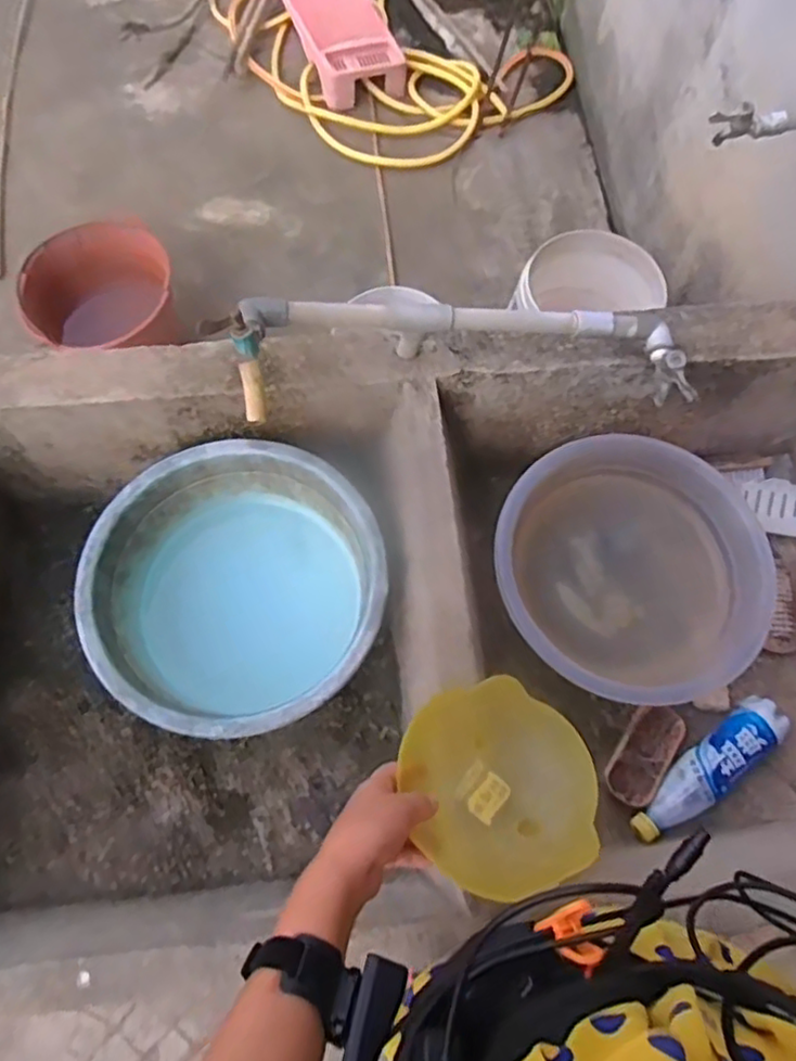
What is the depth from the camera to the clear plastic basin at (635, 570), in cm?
94.2
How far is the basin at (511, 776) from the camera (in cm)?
66.2
